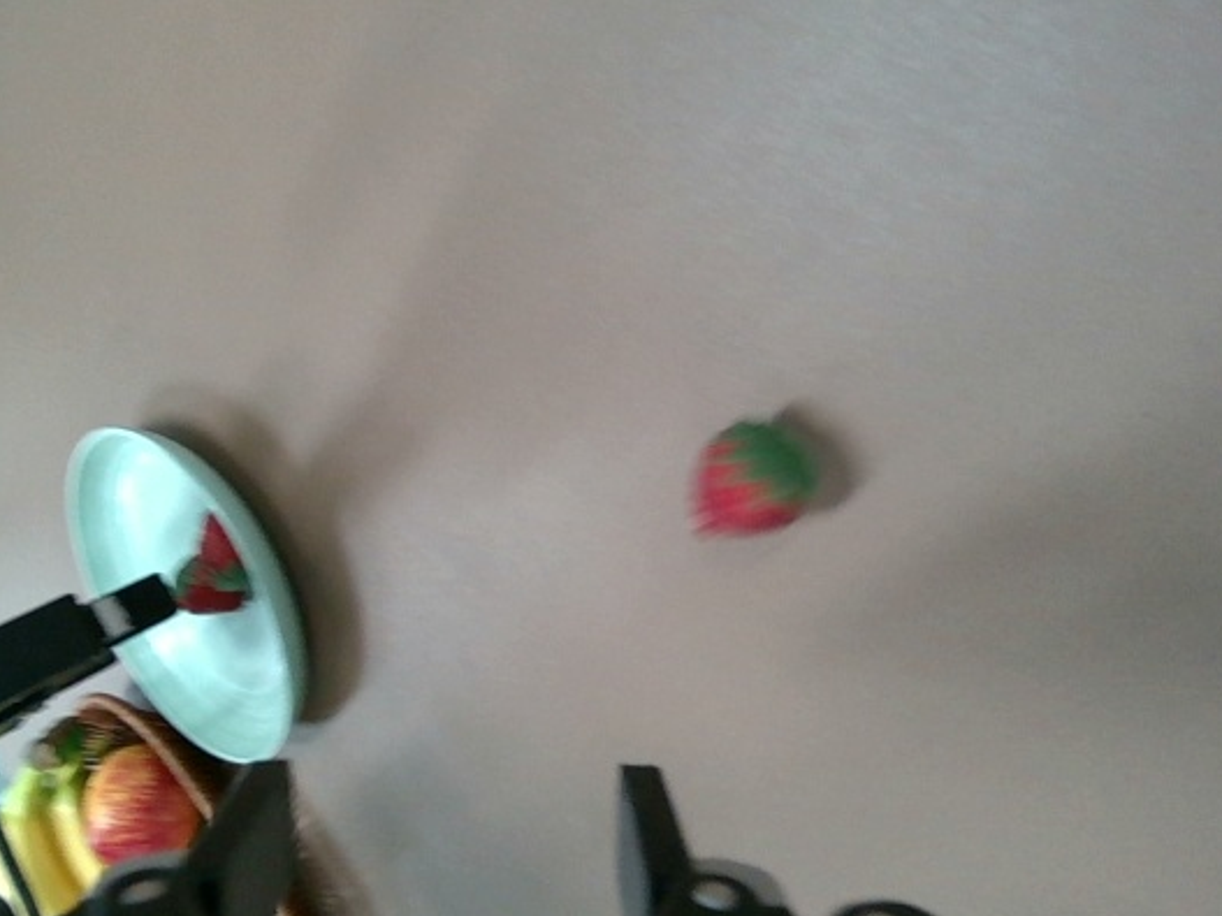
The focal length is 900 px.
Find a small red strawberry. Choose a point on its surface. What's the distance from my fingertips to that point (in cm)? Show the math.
Where the fingertips would meet: at (459, 808), depth: about 16.4 cm
Small red strawberry: at (757, 476), depth: about 26.0 cm
Ahead = object depth - fingertip depth = 26.0 - 16.4 = 9.6 cm
Right of the fingertips: about 8.0 cm
Down from the fingertips: about -6.1 cm
Distance = sqrt(ahead^2 + right^2 + down^2) = sqrt(9.6^2 + 8.0^2 + (-6.1)^2) = 13.9 cm
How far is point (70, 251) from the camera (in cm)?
51.5
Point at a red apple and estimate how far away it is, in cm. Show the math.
Pixel: (137, 812)
Edge pixels: (89, 839), (174, 782)
Size in the image = sqrt((174 - 89)^2 + (839 - 782)^2) = 102 px
Physical size: about 6.9 cm
Distance from the camera = focal length * physical size / size in the image = 900 * 6.9 / 102 = 60.9 cm
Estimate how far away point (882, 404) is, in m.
0.24
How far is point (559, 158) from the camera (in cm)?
28.4
